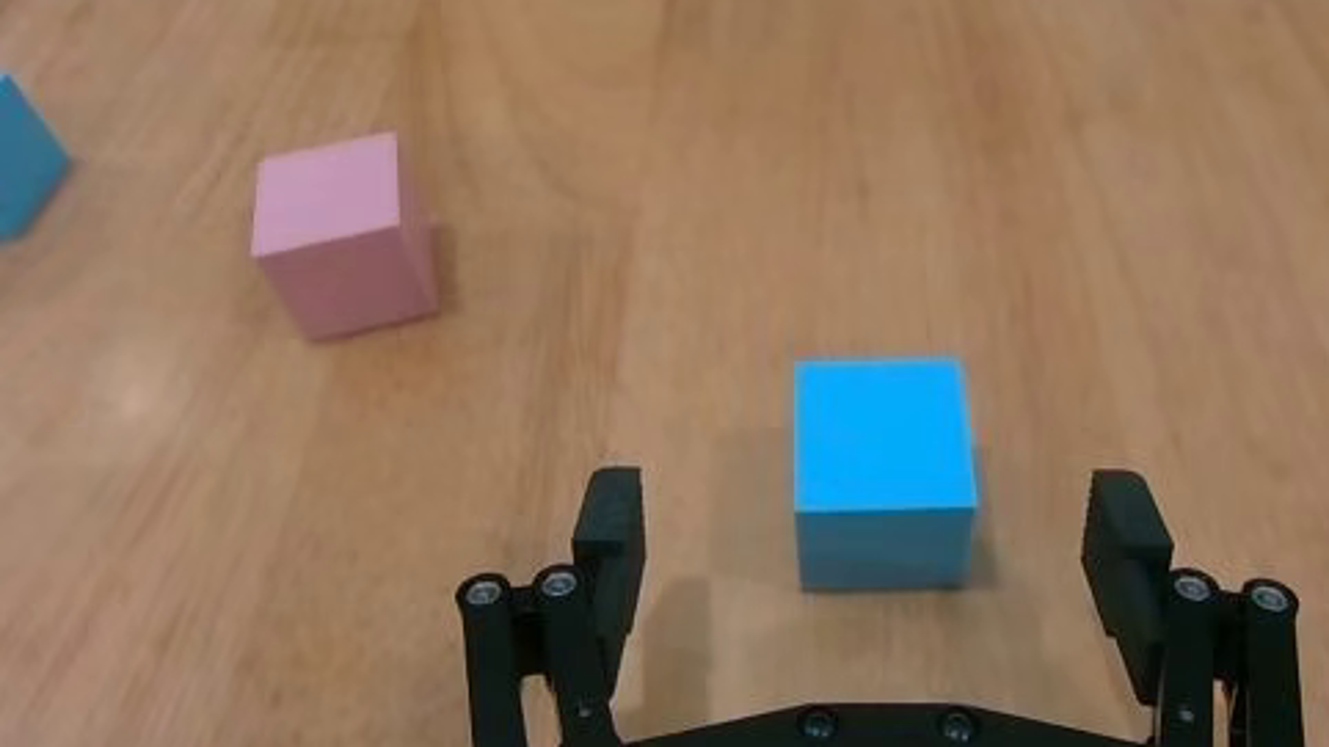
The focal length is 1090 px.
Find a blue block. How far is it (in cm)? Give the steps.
Location: (883, 425)
Edge pixels: (885, 359), (885, 588)
Size in the image = 588 - 359 = 229 px
Real size ≈ 4.1 cm
Distance = focal length × real size / size in the image = 1090 × 4.1 / 229 = 19.5 cm
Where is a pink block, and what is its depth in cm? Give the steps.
Location: (343, 232)
Edge pixels: (319, 146), (361, 328)
Size in the image = √((361 - 319)² + (328 - 146)²) = 187 px
Real size ≈ 4.1 cm
Distance = focal length × real size / size in the image = 1090 × 4.1 / 187 = 23.9 cm
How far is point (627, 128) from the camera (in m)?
0.287
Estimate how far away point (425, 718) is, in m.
0.185
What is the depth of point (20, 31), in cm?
32.9
